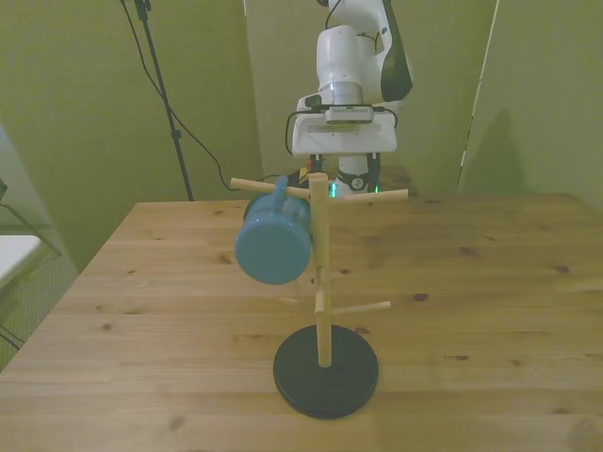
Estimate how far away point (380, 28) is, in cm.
78.3
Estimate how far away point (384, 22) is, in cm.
77.4
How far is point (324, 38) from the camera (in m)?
0.700
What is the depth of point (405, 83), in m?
0.736
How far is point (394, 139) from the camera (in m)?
0.697
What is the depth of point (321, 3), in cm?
100.1
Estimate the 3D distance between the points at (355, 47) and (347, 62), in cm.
4.0
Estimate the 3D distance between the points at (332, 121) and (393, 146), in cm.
12.5
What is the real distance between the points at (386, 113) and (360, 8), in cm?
28.2
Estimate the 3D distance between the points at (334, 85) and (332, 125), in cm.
7.2
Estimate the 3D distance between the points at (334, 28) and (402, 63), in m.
0.149
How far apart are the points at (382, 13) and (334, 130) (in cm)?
30.5
